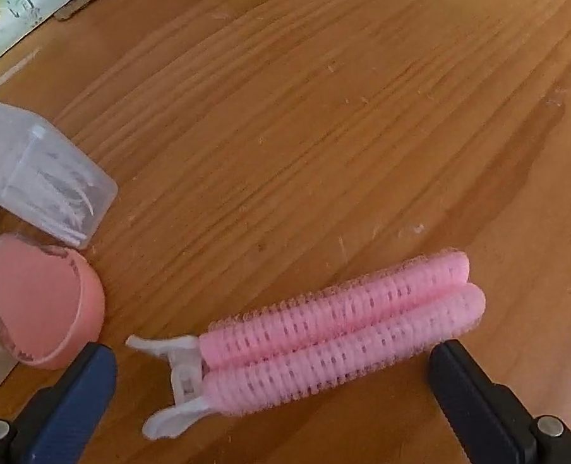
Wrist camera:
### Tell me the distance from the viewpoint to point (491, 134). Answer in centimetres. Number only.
15.0

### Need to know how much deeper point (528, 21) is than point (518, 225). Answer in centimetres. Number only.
4.9

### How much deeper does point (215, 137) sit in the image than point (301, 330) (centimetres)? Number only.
6.2

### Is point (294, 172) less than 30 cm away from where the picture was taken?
Yes.

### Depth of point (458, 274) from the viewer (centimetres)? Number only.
11.0

